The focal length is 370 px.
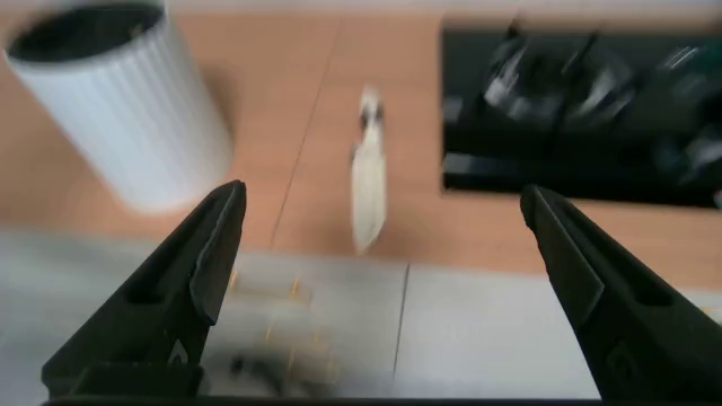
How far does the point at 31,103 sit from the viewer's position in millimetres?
534

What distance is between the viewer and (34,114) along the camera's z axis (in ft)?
1.701

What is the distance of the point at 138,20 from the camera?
388mm

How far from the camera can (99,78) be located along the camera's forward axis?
1.115 feet
